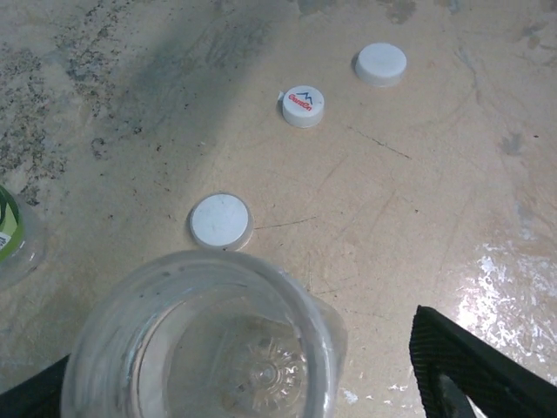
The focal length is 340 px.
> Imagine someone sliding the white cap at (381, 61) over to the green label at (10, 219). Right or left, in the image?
left
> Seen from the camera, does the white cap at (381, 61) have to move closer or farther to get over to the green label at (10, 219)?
closer
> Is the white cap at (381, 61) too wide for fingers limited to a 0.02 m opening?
yes
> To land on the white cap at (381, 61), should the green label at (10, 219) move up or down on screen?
up
